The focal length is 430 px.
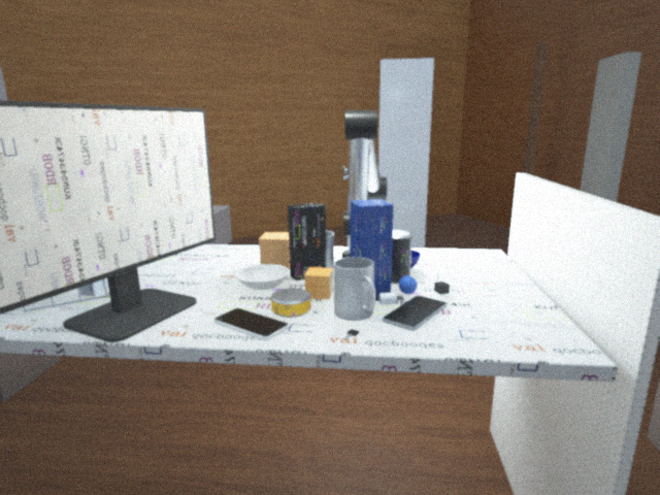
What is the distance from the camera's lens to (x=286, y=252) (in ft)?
3.80

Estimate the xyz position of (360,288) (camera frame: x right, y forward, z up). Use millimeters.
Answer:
(60, 847, -80)

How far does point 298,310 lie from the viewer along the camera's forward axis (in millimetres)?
879

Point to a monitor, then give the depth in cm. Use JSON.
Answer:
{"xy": [100, 206], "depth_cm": 80.8}

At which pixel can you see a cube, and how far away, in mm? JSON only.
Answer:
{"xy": [319, 283], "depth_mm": 964}

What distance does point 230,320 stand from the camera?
0.85 meters

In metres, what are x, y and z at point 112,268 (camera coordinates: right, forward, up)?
(-0.425, 0.846, -0.041)

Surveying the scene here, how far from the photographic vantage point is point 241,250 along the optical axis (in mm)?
1373

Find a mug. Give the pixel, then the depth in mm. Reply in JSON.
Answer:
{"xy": [354, 288], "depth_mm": 845}

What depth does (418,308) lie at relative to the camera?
2.945 feet

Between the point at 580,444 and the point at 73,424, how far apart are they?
1625mm

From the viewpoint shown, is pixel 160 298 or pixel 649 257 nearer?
pixel 649 257

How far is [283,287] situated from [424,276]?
14.28 inches

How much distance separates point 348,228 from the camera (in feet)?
3.81

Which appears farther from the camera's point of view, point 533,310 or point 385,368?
point 533,310

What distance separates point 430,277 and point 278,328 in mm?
461

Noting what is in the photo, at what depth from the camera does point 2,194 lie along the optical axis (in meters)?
0.66

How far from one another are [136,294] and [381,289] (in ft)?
1.72

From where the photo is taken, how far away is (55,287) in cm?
74.9

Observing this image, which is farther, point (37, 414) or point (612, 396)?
point (37, 414)

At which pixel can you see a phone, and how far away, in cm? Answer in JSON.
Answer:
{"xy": [252, 324], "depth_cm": 83.6}
